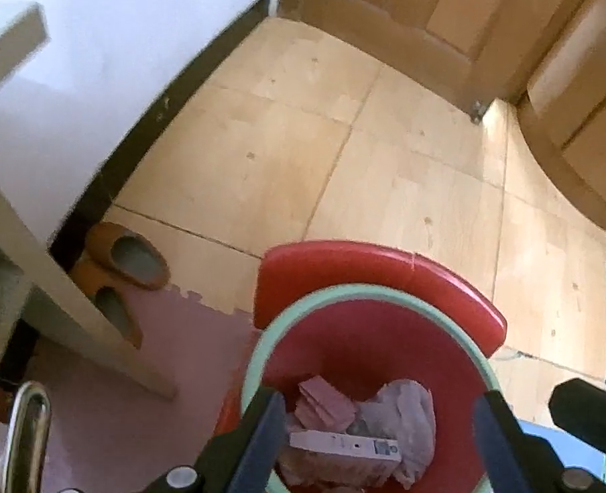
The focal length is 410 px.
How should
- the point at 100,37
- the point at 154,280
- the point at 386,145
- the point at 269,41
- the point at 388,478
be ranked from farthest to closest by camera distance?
the point at 269,41
the point at 386,145
the point at 154,280
the point at 100,37
the point at 388,478

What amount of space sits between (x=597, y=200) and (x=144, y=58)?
1334 millimetres

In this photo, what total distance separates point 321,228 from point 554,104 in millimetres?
799

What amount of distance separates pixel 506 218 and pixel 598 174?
0.348m

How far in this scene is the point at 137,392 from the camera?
0.734m

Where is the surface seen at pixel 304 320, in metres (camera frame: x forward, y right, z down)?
(0.358, 0.001, 0.065)

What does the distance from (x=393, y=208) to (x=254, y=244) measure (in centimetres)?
35.5

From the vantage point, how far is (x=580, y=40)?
0.868m

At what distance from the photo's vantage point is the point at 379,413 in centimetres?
46.8

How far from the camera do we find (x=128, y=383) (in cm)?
73.9

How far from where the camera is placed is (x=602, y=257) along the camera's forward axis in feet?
3.427

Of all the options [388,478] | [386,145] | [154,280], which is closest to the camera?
[388,478]

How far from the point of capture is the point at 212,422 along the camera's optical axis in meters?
0.724

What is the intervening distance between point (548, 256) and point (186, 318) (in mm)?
951

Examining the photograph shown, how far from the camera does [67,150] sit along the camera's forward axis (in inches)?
27.61

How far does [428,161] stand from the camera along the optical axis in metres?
1.098

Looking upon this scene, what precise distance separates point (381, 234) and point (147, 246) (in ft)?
1.752

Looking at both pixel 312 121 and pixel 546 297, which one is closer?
pixel 546 297

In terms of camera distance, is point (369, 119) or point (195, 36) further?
point (369, 119)

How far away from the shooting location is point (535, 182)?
3.723 feet

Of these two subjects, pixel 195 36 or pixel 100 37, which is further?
pixel 195 36

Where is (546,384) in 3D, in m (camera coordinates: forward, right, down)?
(0.827, 0.581, 0.328)

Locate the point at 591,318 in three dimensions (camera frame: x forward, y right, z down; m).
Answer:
(0.932, 0.801, 0.188)
